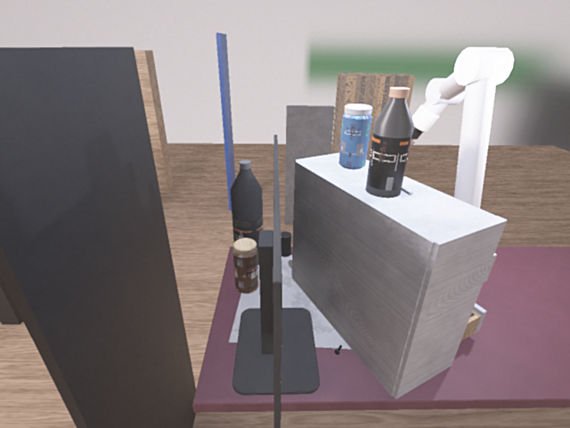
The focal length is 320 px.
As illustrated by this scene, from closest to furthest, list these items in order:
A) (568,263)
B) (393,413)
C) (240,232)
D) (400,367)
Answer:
(400,367) < (240,232) < (568,263) < (393,413)

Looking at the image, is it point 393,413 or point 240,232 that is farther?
point 393,413

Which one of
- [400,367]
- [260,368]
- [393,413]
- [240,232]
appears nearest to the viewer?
[400,367]

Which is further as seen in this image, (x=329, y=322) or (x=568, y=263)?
(x=568, y=263)

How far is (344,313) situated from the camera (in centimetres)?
69.4

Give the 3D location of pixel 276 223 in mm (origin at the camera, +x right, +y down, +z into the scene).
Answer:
(-10, 11, 375)

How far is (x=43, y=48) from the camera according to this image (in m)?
0.484

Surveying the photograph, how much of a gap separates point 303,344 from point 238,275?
0.781ft

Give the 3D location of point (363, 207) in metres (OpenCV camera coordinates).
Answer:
(0.138, -0.012, 0.562)

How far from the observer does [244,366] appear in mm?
647

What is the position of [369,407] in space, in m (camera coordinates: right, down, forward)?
(0.159, 0.366, 0.605)

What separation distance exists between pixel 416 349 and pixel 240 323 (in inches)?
15.18

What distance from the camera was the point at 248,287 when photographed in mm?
833

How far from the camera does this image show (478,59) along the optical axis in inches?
28.04

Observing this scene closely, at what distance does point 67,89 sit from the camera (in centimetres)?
53.9

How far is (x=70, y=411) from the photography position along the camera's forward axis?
0.575m

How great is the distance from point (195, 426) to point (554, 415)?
157.4cm

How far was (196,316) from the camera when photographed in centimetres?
190.7

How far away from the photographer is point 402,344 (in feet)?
1.793

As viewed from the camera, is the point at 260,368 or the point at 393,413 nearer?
the point at 260,368

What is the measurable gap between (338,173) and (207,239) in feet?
7.011

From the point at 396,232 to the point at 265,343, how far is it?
355 mm

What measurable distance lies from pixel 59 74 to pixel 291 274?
2.255ft
